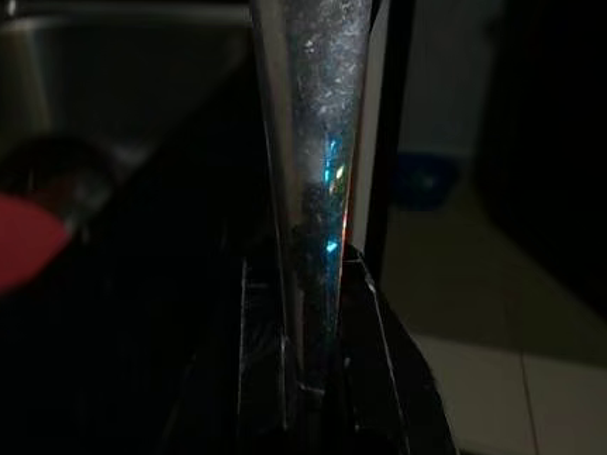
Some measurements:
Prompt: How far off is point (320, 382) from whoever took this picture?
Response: 7.7 cm.

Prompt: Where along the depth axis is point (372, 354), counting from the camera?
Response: 7.7 cm.

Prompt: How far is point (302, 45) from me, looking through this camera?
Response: 7.7 cm.

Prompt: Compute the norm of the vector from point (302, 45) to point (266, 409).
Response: 4.7 cm.

